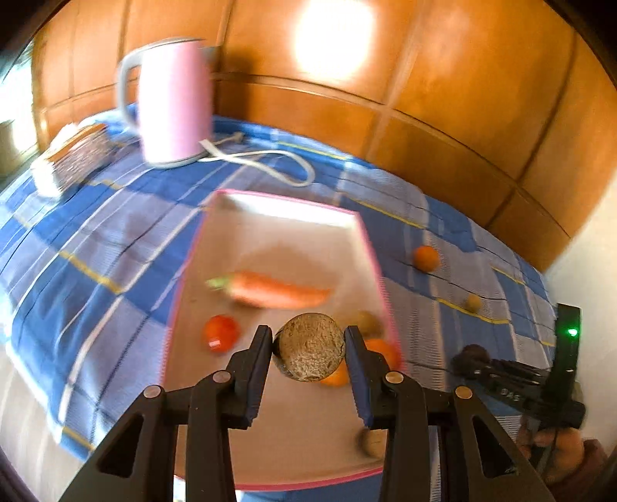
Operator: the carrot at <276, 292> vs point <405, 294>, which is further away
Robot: point <405, 294>
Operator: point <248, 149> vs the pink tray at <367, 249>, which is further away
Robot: point <248, 149>
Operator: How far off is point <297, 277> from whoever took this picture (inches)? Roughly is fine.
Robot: about 10 inches
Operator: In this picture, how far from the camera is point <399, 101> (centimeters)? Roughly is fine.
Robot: about 37 centimeters
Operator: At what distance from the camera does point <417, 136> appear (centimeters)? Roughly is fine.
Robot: about 42 centimeters
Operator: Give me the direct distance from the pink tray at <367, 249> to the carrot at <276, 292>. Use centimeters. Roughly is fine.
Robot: about 13 centimeters
